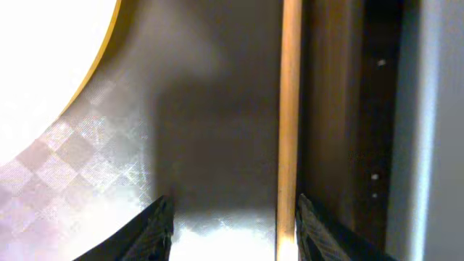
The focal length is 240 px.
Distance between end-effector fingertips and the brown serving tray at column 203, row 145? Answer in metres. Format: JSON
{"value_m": 0.030}
